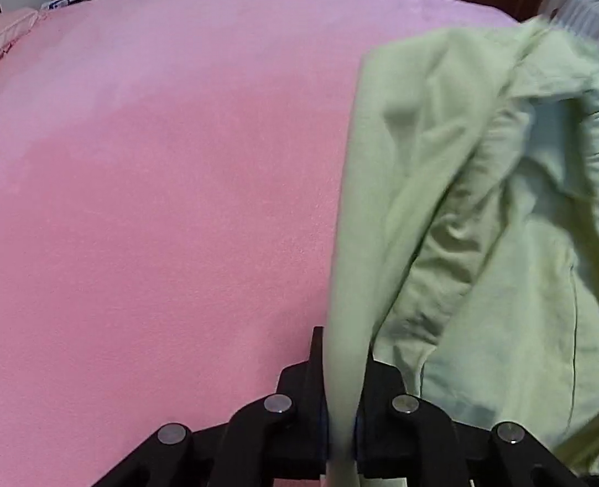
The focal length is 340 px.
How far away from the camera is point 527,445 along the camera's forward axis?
5.0cm

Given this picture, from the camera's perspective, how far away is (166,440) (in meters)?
0.064

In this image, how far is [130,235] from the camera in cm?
26.2

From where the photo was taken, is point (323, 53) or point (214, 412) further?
point (323, 53)

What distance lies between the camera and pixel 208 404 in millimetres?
192

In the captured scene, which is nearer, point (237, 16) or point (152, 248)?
point (152, 248)

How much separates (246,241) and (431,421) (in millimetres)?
215

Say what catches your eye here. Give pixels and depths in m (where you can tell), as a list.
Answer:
- light green garment (527, 231)
- pink bed (141, 186): 0.294 m

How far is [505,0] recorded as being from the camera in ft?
5.635

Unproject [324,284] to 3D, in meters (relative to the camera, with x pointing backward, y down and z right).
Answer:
(-0.244, 0.030, 0.018)

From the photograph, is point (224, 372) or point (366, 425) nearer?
point (366, 425)

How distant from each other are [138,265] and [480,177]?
0.786ft

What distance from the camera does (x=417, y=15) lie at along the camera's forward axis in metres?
0.663

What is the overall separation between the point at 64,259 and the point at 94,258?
1.33 inches

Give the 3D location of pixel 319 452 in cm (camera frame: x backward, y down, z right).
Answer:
(-6.3, 4.5, 0.3)

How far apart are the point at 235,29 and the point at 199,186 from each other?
413 millimetres

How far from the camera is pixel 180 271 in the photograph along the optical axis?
0.245 m

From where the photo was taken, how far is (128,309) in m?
0.225
